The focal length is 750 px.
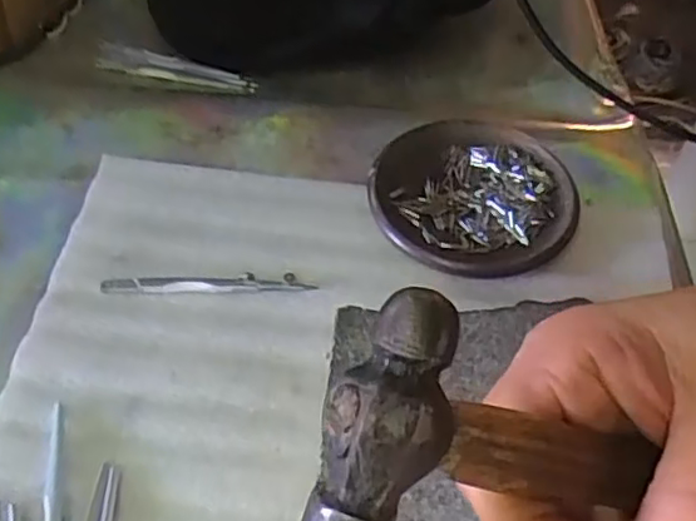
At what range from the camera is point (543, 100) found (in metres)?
0.51

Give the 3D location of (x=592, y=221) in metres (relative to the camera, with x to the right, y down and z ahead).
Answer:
(0.139, -0.022, 0.424)

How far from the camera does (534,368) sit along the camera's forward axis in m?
0.19

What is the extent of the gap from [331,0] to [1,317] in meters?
0.29

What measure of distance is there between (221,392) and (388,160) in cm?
16.2

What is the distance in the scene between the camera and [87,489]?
0.33 metres

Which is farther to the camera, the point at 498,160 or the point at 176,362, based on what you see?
the point at 498,160

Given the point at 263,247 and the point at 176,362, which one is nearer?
the point at 176,362

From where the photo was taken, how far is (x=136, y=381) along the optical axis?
1.184 ft

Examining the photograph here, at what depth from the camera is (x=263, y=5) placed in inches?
20.61

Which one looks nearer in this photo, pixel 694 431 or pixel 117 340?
pixel 694 431

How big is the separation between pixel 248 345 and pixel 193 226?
3.32 inches

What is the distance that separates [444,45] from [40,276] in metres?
0.31

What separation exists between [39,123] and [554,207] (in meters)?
0.32

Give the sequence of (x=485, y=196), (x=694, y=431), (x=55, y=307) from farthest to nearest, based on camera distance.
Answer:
(x=485, y=196) → (x=55, y=307) → (x=694, y=431)

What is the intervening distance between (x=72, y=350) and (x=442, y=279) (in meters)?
0.19

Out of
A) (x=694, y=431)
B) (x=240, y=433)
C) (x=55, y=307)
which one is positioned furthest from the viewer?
(x=55, y=307)

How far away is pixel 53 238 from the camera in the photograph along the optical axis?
413 mm

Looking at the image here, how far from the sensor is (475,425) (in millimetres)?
162

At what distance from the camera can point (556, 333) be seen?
19.4 cm

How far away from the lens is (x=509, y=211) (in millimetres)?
414

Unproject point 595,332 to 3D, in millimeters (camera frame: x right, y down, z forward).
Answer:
(63, 18, 190)

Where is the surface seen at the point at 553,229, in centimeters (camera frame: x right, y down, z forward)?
(11.1, -1.7, 40.4)
